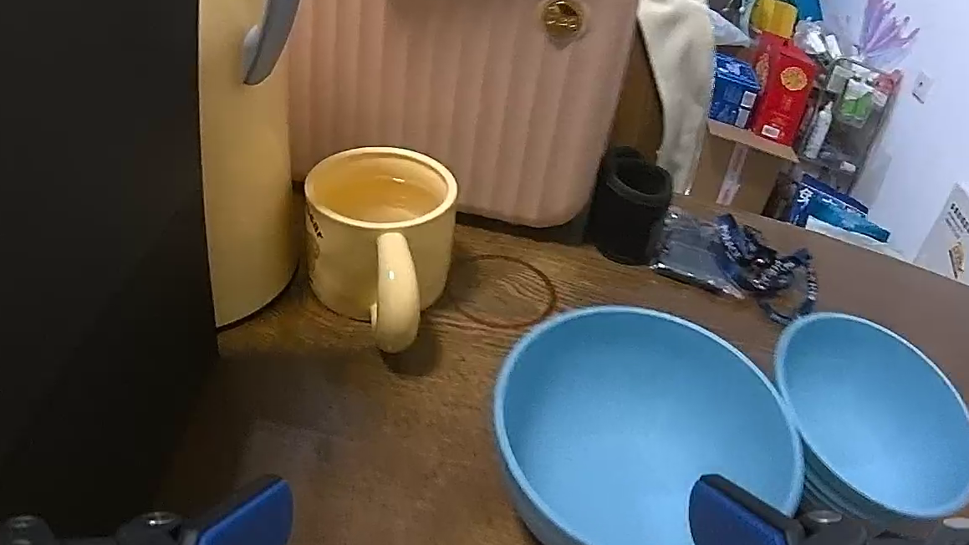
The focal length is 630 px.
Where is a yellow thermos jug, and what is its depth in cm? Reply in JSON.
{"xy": [246, 105], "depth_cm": 29.4}
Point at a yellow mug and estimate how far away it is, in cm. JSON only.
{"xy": [379, 239], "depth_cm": 35.1}
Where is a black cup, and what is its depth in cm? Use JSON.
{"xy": [634, 206], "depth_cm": 45.3}
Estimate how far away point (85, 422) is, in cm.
20.8
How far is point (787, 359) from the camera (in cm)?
34.9
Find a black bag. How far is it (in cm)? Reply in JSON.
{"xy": [12, 147], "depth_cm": 13.4}
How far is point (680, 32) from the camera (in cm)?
60.8
